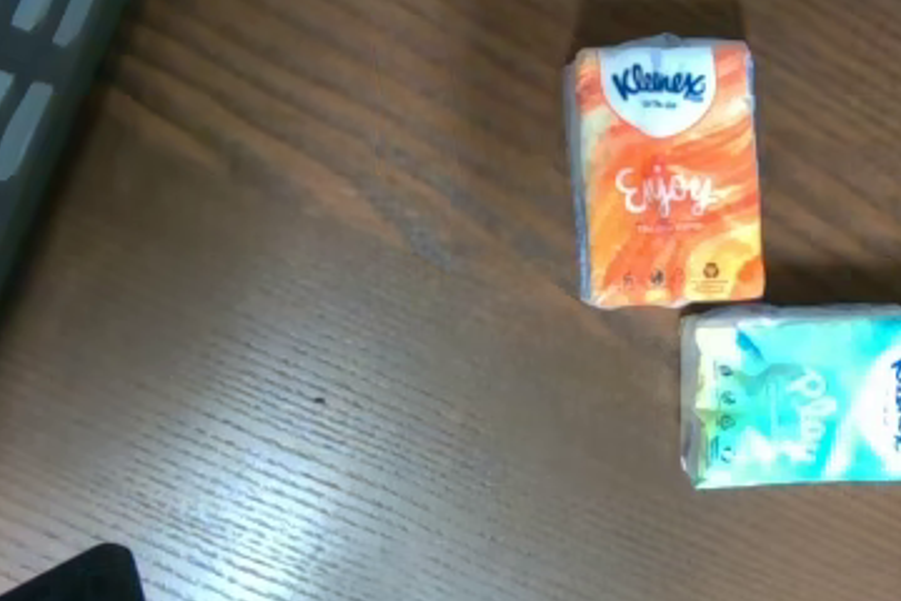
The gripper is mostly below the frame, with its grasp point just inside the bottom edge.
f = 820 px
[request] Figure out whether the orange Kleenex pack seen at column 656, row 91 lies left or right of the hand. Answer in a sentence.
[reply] The lateral correction needed for the orange Kleenex pack seen at column 656, row 91 is to the right.
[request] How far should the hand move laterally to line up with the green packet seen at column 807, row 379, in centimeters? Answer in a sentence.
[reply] To line the gripper up with the green packet seen at column 807, row 379, it needs to move 7.9 cm to the right.
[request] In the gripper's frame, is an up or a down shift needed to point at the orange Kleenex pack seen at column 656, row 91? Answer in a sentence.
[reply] To aim directly at the orange Kleenex pack seen at column 656, row 91, the end effector must shift, in its own frame, up.
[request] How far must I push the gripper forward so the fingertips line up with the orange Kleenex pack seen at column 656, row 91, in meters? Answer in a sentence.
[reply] The forward offset of the orange Kleenex pack seen at column 656, row 91 from the gripper's fingertips along the gripper's pointing direction is 0.162 m.
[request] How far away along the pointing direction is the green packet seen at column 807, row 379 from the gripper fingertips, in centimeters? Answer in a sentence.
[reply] The along-axis distance from the fingertips to the green packet seen at column 807, row 379 works out to 13.3 cm.
